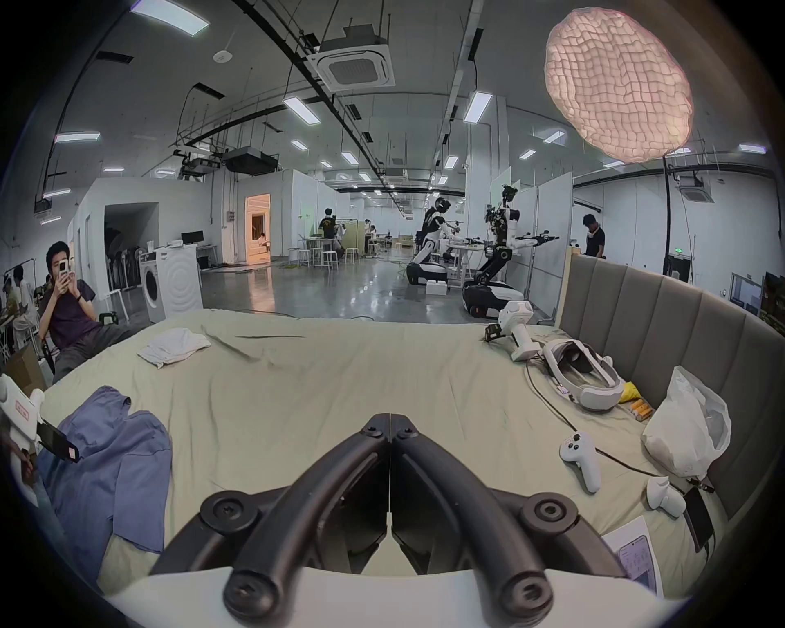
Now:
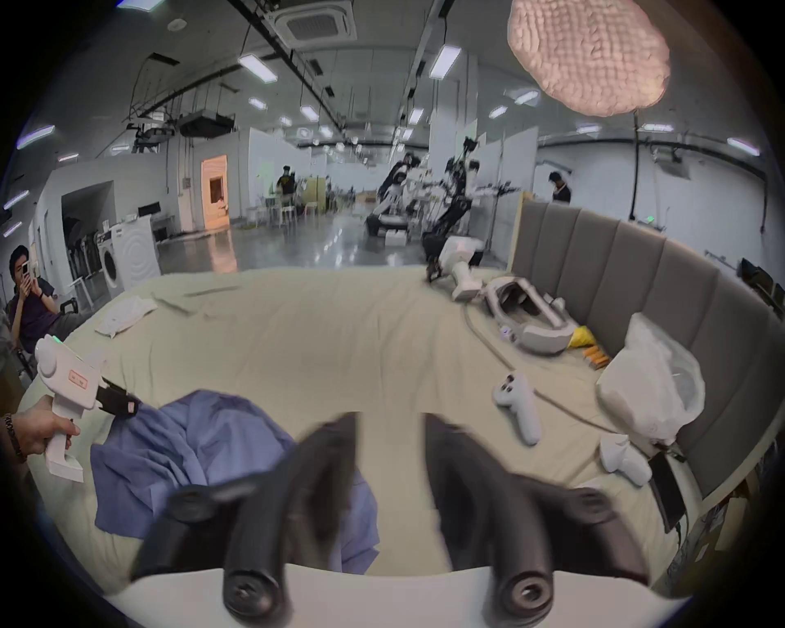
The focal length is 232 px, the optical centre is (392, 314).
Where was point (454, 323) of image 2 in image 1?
[519, 385]
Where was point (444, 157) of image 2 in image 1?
[481, 204]
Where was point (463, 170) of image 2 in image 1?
[504, 220]
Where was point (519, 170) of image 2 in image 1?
[555, 217]
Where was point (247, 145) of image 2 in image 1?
[290, 186]
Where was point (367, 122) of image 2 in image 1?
[404, 169]
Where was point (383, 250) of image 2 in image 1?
[424, 298]
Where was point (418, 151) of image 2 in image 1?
[453, 196]
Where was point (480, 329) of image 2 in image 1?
[542, 390]
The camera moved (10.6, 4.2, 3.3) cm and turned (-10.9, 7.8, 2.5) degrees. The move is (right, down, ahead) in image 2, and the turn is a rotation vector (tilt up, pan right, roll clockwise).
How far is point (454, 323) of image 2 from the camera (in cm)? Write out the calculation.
Match in image 1: (519, 385)
Lens distortion: too large to triangulate
Depth by eye: about 56.2 cm
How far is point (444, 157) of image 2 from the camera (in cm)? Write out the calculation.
Match in image 1: (481, 204)
Lens distortion: too large to triangulate
Depth by eye: about 463.3 cm
